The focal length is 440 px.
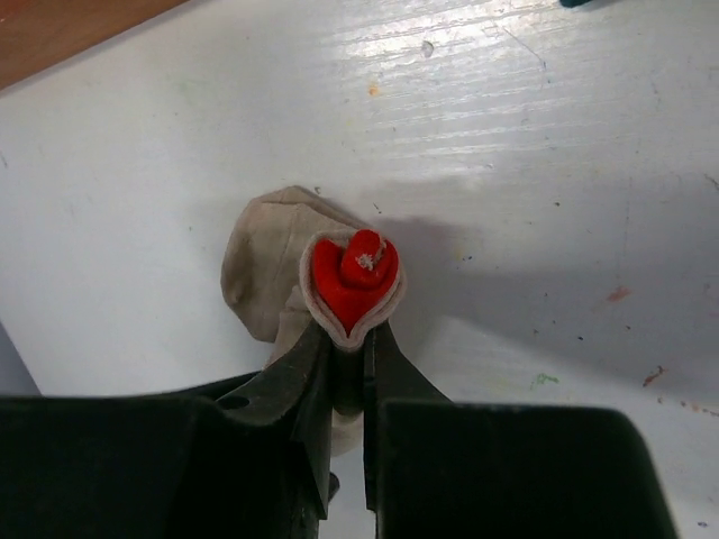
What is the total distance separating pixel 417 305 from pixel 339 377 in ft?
0.204

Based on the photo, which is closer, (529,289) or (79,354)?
(529,289)

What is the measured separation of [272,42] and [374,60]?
1.59 inches

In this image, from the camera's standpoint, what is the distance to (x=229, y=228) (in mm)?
201

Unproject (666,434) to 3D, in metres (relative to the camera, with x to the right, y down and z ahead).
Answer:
(0.089, 0.050, 0.131)

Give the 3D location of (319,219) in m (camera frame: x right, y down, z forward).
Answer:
(-0.018, -0.017, 0.162)

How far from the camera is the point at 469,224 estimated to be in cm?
13.7

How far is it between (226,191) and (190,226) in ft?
0.127

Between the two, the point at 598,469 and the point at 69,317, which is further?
the point at 69,317

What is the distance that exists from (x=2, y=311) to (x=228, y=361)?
1.244 ft

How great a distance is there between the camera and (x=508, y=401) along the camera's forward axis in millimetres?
157

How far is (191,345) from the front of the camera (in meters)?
0.269

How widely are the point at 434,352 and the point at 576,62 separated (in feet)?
0.343

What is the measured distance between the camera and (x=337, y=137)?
15.0 centimetres

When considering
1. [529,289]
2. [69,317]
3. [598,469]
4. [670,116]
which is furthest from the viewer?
[69,317]

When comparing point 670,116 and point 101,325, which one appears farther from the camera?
point 101,325

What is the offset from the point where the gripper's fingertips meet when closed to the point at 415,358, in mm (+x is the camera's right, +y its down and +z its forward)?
(24, 17, 23)

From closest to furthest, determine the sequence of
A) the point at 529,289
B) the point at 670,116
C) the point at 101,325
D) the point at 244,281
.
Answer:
the point at 670,116, the point at 529,289, the point at 244,281, the point at 101,325

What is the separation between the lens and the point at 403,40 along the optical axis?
0.125 metres

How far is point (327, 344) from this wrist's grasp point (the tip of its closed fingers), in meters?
0.036

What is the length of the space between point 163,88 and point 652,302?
197mm

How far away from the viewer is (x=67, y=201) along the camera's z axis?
0.917 ft

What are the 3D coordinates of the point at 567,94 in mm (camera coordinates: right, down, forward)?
(49, -43, 109)

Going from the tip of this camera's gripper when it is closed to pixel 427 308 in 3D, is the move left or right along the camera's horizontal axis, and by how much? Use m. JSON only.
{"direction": "right", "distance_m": 0.027}

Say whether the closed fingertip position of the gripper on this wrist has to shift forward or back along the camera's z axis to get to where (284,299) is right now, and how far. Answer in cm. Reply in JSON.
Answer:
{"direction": "forward", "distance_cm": 3.4}

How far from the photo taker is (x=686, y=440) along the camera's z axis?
0.128 m

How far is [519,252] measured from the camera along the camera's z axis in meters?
0.132
